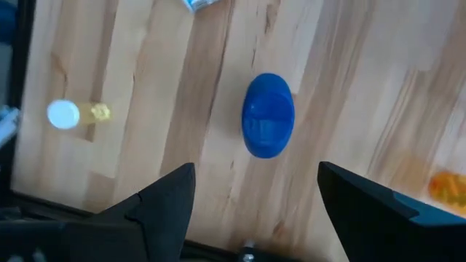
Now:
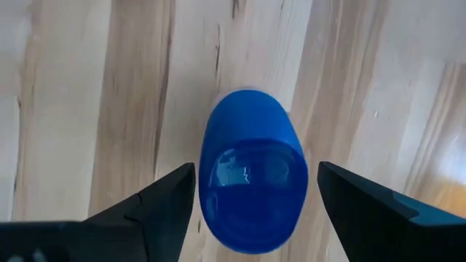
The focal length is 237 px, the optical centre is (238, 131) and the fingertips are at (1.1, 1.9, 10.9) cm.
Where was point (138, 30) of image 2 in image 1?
[207, 37]
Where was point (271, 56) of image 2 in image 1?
[288, 58]
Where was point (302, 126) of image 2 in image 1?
[304, 104]
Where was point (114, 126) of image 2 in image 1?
[186, 97]
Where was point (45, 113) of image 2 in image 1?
[147, 84]
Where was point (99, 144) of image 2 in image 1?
[175, 108]
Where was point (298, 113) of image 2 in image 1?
[302, 96]
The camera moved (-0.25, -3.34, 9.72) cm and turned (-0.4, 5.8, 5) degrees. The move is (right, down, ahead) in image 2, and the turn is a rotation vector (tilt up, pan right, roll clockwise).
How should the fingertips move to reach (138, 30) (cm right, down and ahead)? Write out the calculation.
In image 1: (207, 37)
Lens distortion: small
Without the rotation = (207, 37) rotated by (0.4, -5.8, -5) degrees = (174, 37)
Disparity in x = 174 − 138 = 36 px
Pixels from centre = 174 − 238 = -64 px
Depth = (focal length × move right − pixels from centre × move ahead) ÷ disparity = (237 × (-0.25) − (-64) × 9.72) ÷ 36 = (-59.25 − (-622.08)) ÷ 36 = 562.83 ÷ 36 = 15.6 cm
Right of the camera = (x − centre x) × depth ÷ focal length = (138 − 238) × 15.6 ÷ 237 = -6.6 cm
Down from the camera = (y − centre y) × depth ÷ focal length = (30 − 131) × 15.6 ÷ 237 = -6.6 cm
Offset = (right, down, depth) − fingertips = (-6.6, -6.6, 15.6) − (1.1, 1.9, 10.9) = (-7.7, -8.5, 4.7) cm
Between the fingers? no
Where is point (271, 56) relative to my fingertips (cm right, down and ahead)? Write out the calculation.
In image 1: (288, 58)
Lens distortion: small
Without the rotation = (288, 58) rotated by (0.4, -5.8, -5) degrees = (257, 54)
Disparity in x = 257 − 271 = -14 px
Pixels from centre = 257 − 238 = 19 px
Depth = (focal length × move right − pixels from centre × move ahead) ÷ disparity = (237 × (-0.25) − 19 × 9.72) ÷ (-14) = (-59.25 − 184.68) ÷ (-14) = -243.93 ÷ (-14) = 17.4 cm
Right of the camera = (x − centre x) × depth ÷ focal length = (271 − 238) × 17.4 ÷ 237 = 2.4 cm
Down from the camera = (y − centre y) × depth ÷ focal length = (56 − 131) × 17.4 ÷ 237 = -5.5 cm
Offset = (right, down, depth) − fingertips = (2.4, -5.5, 17.4) − (1.1, 1.9, 10.9) = (1.3, -7.4, 6.5) cm
Between the fingers? no
